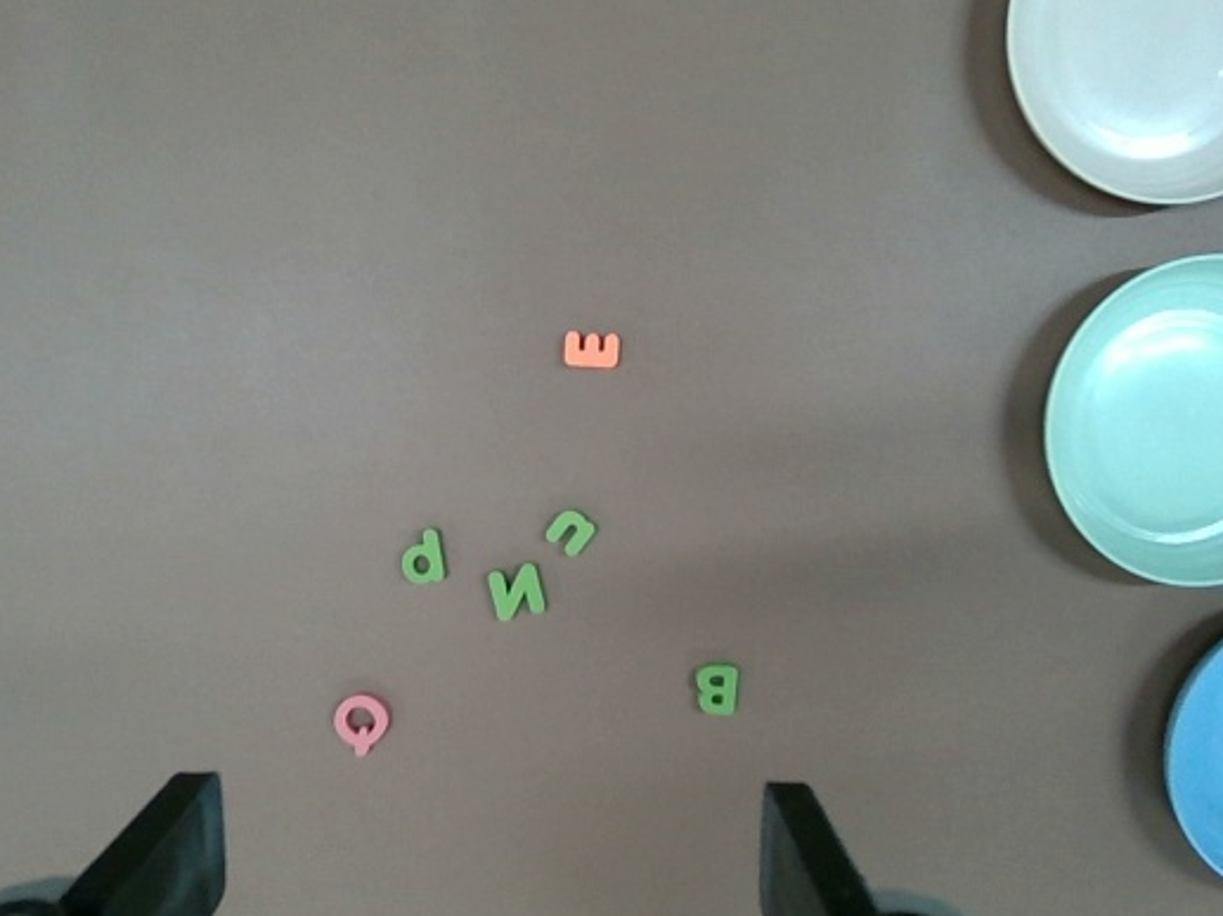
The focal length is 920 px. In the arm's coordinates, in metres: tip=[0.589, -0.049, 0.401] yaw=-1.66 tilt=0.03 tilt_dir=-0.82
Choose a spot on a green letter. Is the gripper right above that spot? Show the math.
Green letter: at (509, 597)
Going straight down, the gripper lands at: (521, 538)
Error right in the picture ≈ -0.008 m
Error up in the picture ≈ -0.035 m
Picture right, in the arm's axes = (cos(yaw), sin(yaw)) = (cos(-1.66), sin(-1.66)) = (-0.089, -0.996)
Picture up, in the arm's axes = (-sin(yaw), cos(yaw)) = (0.996, -0.089)
Move = error right · picture right + error up · picture up = -0.008 · (-0.089, -0.996) + (-0.035) · (0.996, -0.089) = (-0.034, 0.011) m
Target = tip + move = (0.589, -0.049) + (-0.034, 0.011) = (0.555, -0.038) m
Length of the move = √((-0.034)² + 0.011²) = 0.036 m
Lined up (within 0.02 m)? 0.036 ≥ 0.02, so no
